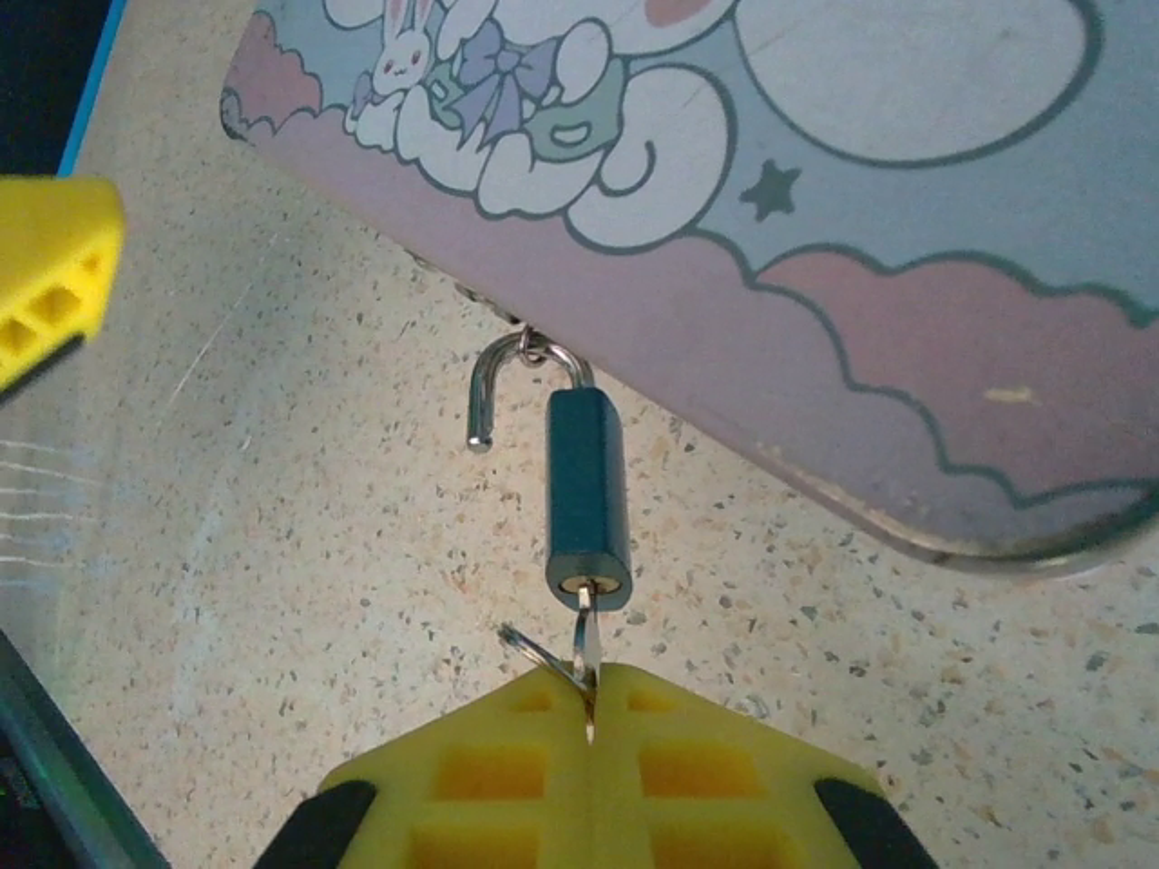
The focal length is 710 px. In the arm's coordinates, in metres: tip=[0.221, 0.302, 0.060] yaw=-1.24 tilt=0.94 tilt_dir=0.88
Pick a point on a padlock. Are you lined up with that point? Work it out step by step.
Padlock: at (589, 489)
Where the gripper would land if lowered straight down: (750, 691)
Offset right in the picture ≈ 0.007 m (as if seen from straight overhead; perspective puts the point's pixel left of the landing spot)
Offset up in the picture ≈ 0.026 m
Picture right, in the arm's axes = (cos(yaw), sin(yaw)) = (cos(-1.24), sin(-1.24)) = (0.325, -0.946)
Picture up, in the arm's axes = (-sin(yaw), cos(yaw)) = (0.946, 0.325)
Move = offset right × picture right + offset up × picture up = 0.007 × (0.325, -0.946) + 0.026 × (0.946, 0.325) = (0.027, 0.002) m
New position = tip + move = (0.221, 0.302) + (0.027, 0.002) = (0.248, 0.304) m
Length of the move = √(0.027² + 0.002²) = 0.027 m
Lined up (within 0.02 m)? 0.027 ≥ 0.02, so no
